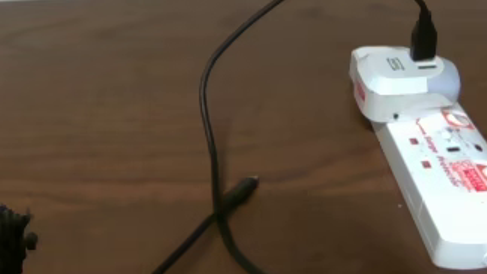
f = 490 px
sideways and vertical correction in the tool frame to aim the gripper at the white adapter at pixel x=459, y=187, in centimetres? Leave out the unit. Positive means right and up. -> 12.0, -11.0
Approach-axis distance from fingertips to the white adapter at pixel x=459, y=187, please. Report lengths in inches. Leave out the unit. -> 6.4
